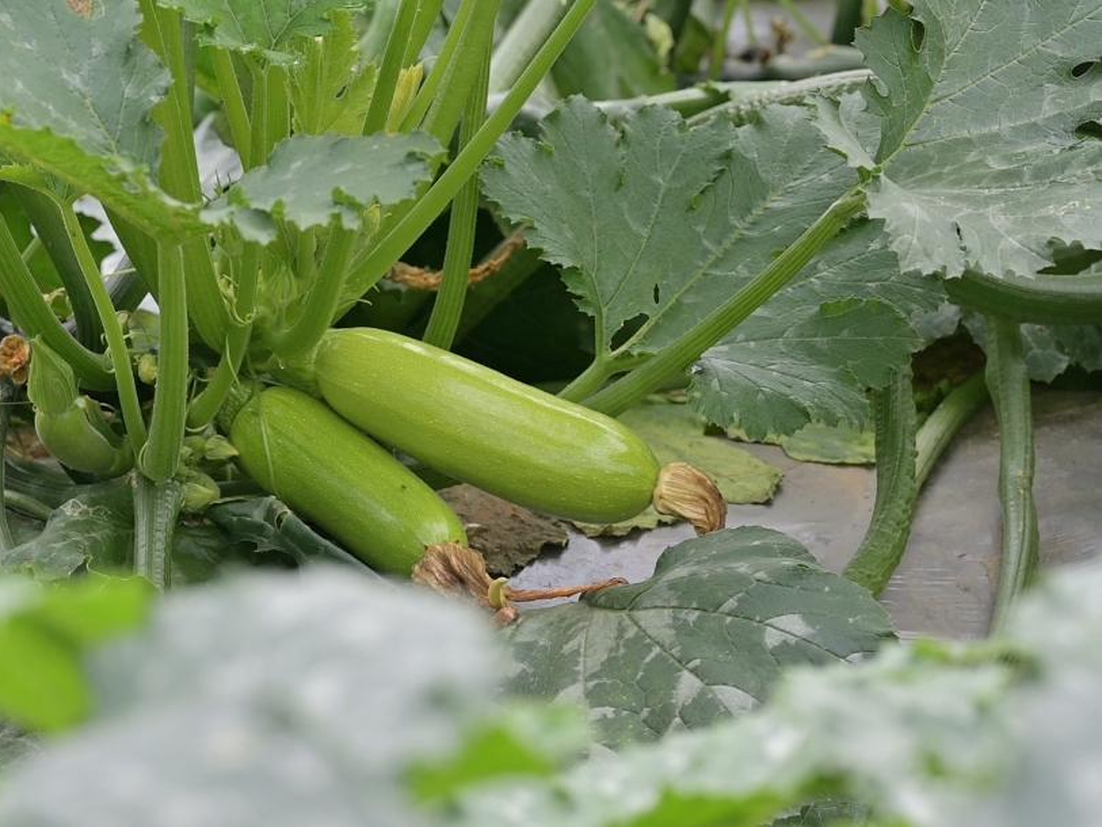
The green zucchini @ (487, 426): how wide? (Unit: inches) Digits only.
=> 2.3
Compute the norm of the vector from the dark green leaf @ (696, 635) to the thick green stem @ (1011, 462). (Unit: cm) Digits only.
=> 29.3
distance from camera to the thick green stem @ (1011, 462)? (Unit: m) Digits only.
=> 1.271
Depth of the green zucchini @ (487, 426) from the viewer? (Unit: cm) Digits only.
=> 118.1
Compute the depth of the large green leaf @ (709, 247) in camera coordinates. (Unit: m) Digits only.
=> 1.223
